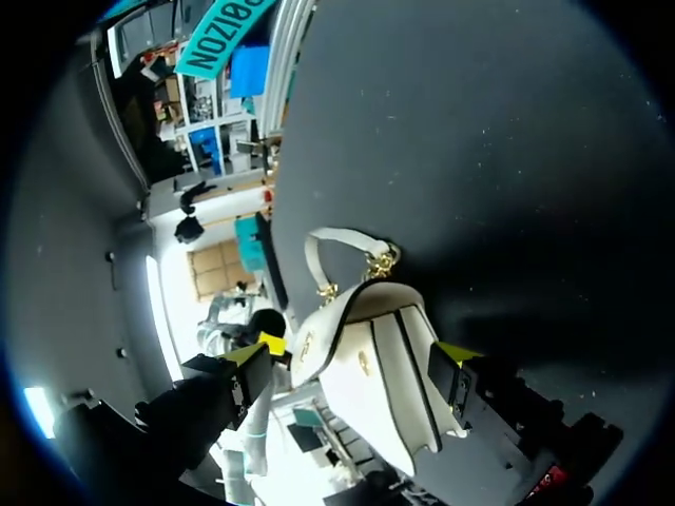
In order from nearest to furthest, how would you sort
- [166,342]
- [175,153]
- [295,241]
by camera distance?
[295,241] → [166,342] → [175,153]

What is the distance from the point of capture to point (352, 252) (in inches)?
8.70

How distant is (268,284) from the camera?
1.561 metres

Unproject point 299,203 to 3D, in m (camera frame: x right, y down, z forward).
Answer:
(-0.085, -0.098, 0.360)

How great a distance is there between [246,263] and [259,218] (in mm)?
322

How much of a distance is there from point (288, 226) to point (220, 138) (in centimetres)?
303.1

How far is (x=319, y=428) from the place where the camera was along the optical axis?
2.512m

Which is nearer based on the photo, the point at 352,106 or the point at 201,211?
the point at 352,106

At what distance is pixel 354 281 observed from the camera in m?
0.235

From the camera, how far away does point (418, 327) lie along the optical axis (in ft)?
0.419

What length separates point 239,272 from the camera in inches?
117.97

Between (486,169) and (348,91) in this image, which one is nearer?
(486,169)

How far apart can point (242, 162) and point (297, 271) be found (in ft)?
10.841

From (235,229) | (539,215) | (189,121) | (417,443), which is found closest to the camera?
(539,215)

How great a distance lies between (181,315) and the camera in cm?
251.1

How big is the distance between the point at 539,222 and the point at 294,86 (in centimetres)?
35.9

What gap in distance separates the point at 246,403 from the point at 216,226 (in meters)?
3.521

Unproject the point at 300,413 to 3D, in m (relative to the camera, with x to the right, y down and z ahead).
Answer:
(-0.459, 1.397, 1.685)

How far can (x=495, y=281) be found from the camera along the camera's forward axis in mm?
91

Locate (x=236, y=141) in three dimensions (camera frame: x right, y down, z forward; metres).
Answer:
(-0.990, -1.057, 1.570)

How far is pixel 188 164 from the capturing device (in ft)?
9.227

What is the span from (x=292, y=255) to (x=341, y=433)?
5.722 ft

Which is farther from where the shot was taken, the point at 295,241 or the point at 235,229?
the point at 235,229
